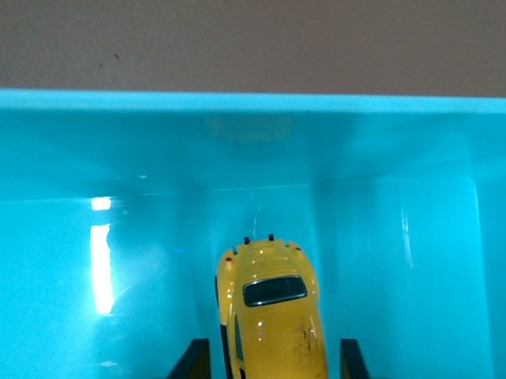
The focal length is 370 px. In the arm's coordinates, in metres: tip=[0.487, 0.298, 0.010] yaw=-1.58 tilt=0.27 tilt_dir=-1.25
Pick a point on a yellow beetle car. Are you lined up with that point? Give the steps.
Yellow beetle car: pixel (274, 341)
Going straight down, the gripper lands at: (274, 356)
Error right in the picture: about -0.005 m
Error up in the picture: about 0.015 m
Picture right, in the arm's axes = (cos(yaw), sin(yaw)) = (cos(-1.58), sin(-1.58)) = (-0.009, -1.000)
Picture up, in the arm's axes = (-sin(yaw), cos(yaw)) = (1.000, -0.009)
Move = error right * picture right + error up * picture up = -0.005 * (-0.009, -1.000) + 0.015 * (1.000, -0.009) = (0.015, 0.005) m
Target = tip + move = (0.487, 0.298) + (0.015, 0.005) = (0.502, 0.303) m
Distance to move = sqrt(0.015^2 + 0.005^2) = 0.016 m
Lined up (within 0.02 m)? 0.016 < 0.02, so yes
